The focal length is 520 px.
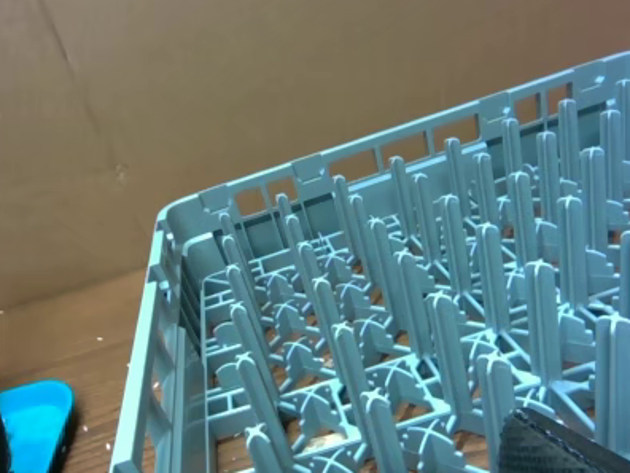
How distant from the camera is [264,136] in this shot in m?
0.582

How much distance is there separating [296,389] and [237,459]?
0.208 feet

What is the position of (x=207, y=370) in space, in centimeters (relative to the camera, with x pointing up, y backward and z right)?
(-10.3, -38.8, -8.3)

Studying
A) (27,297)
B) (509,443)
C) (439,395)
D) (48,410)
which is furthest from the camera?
(27,297)

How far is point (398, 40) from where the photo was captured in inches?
22.09

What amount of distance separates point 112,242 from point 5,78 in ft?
0.706

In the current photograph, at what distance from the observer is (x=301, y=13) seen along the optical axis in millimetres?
534

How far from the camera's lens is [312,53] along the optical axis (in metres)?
0.552

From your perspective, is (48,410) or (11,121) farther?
(11,121)

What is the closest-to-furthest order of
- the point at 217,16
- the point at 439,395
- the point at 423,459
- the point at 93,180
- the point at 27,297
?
the point at 423,459 → the point at 439,395 → the point at 217,16 → the point at 93,180 → the point at 27,297

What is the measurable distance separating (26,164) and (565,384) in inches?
21.79

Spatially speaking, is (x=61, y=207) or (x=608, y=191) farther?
(x=61, y=207)

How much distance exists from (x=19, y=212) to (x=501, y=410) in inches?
21.96

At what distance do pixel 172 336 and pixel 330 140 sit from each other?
13.30 inches

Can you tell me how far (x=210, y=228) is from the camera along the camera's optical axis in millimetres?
501

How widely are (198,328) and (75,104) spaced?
0.958 ft

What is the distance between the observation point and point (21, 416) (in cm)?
40.9

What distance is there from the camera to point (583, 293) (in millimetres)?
356

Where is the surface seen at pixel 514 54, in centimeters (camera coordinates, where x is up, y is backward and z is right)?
(19.5, -58.6, 21.2)

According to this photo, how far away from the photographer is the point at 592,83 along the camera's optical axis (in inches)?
20.44

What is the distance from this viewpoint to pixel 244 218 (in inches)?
20.04

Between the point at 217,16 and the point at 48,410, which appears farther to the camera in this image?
the point at 217,16

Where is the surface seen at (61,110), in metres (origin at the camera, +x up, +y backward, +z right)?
(0.138, -0.534, -0.277)
